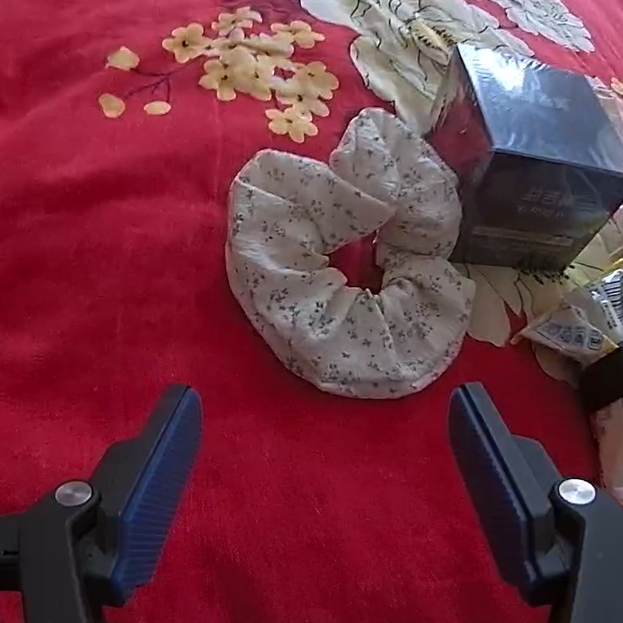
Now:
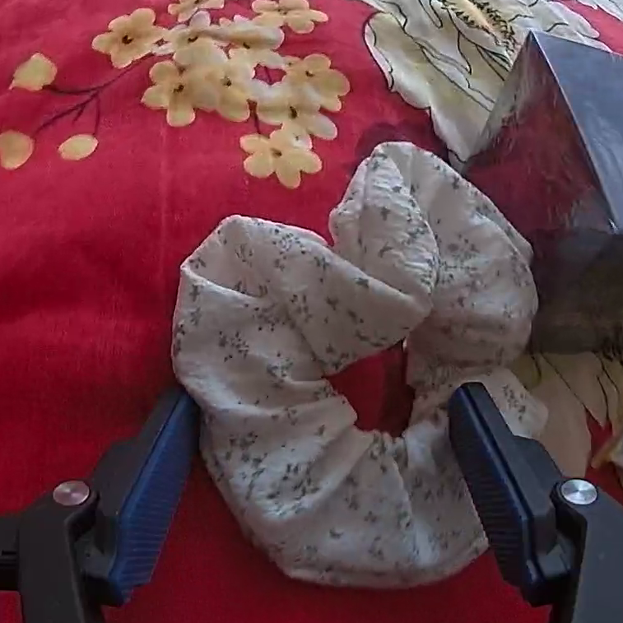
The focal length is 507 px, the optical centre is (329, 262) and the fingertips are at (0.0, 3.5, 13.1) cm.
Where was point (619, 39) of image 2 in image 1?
[552, 57]
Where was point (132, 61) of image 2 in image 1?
[190, 58]
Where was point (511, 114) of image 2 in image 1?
[444, 99]
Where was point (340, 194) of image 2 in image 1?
[337, 142]
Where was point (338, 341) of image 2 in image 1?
[338, 230]
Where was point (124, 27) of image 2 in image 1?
[183, 35]
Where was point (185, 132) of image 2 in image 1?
[229, 104]
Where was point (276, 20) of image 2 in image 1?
[288, 38]
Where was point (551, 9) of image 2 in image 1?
[496, 35]
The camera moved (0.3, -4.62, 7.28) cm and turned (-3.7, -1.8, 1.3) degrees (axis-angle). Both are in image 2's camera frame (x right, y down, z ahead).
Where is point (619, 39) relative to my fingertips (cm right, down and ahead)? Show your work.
Match in image 1: (552, 57)
Lens distortion: too large to triangulate
Depth: about 23.6 cm
Right of the camera: about 16.7 cm
Down from the camera: about -12.8 cm
From the fingertips = (right, down, depth) - fingertips = (16.7, -12.8, 23.6) - (0.0, 3.5, 13.1) = (16.7, -16.3, 10.5) cm
If I closed now, would that point be between the fingertips? no
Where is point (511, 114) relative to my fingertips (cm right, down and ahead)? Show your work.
Match in image 1: (444, 99)
Lens distortion: noticeable, but triangulation still works here
Without the rotation = (444, 99) rotated by (3.7, 1.8, -1.3) degrees = (460, 58)
Parallax in y = 58 - 114 = -56 px
Pixels from centre = 58 - 262 = -204 px
Depth = (focal length * move down - pixels from centre * move ahead) / parallax = (507 * (-4.62) - (-204) * 7.28) / (-56) = (-2342.34 - (-1485.12)) / (-56) = -857.22 / (-56) = 15.3 cm
Right of the camera: about 5.9 cm
Down from the camera: about -4.8 cm
From the fingertips = (right, down, depth) - fingertips = (5.9, -4.8, 15.3) - (0.0, 3.5, 13.1) = (5.9, -8.3, 2.2) cm
If I closed now, would that point be between the fingertips? no
